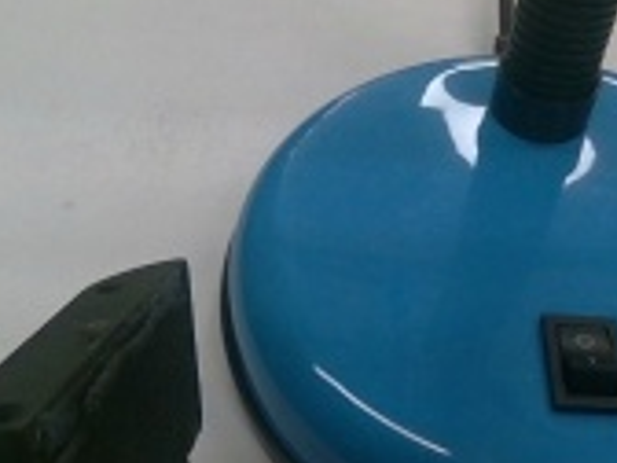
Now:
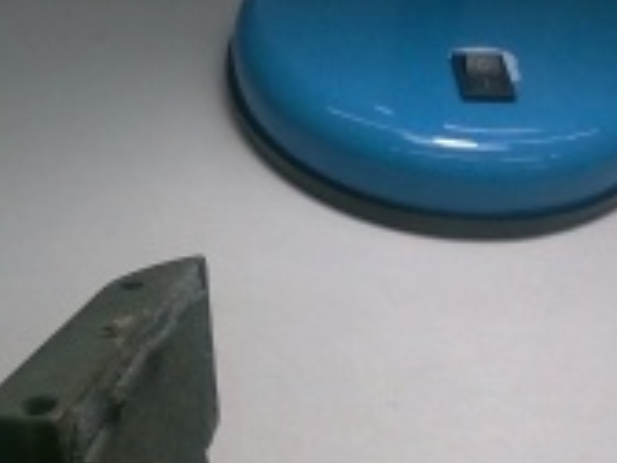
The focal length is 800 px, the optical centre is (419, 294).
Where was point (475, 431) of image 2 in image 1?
out of view
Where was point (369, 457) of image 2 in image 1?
out of view
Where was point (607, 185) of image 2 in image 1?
out of view
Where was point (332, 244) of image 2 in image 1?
out of view
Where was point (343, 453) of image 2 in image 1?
out of view
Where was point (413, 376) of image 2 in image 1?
out of view
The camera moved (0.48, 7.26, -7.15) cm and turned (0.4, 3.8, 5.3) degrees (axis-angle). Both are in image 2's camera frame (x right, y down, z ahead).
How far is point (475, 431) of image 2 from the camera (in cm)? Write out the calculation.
Same point in image 1: out of view, so can't triangulate
Depth: about 17.9 cm
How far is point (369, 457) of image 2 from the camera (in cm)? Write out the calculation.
Same point in image 1: out of view, so can't triangulate
Depth: about 17.2 cm
